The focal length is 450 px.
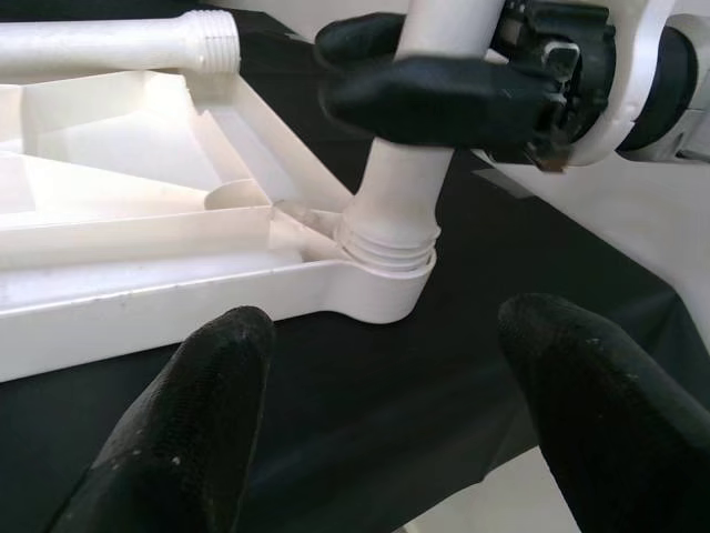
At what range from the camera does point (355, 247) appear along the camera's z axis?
221 mm

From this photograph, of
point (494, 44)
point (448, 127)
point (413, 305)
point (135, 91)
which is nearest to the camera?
point (448, 127)

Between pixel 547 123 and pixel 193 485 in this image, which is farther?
pixel 547 123

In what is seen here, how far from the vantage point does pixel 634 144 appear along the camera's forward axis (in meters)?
0.177

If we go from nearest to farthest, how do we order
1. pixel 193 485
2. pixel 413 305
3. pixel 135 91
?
pixel 193 485, pixel 413 305, pixel 135 91

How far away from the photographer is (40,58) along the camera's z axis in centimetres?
32.6

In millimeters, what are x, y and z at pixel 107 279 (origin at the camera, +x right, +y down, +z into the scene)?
(-111, 5, 199)

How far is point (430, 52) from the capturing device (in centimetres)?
17.1

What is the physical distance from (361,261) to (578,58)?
0.122 m

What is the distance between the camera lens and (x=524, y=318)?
89 millimetres

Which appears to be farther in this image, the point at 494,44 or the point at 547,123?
the point at 494,44

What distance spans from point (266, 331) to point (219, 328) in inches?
0.58

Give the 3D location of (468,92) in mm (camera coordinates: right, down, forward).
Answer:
(35, -55, 142)

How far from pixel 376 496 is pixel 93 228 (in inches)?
7.29

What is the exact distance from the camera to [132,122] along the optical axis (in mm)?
361

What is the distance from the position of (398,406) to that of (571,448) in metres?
0.150

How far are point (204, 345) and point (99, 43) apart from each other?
36.8 centimetres

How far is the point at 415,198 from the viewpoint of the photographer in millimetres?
208

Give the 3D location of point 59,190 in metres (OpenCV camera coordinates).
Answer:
(-0.162, -0.041, 0.243)

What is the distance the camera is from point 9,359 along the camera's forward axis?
0.176 meters

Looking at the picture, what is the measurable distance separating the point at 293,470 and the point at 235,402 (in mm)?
132

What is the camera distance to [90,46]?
341 mm

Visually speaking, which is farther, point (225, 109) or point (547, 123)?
point (225, 109)
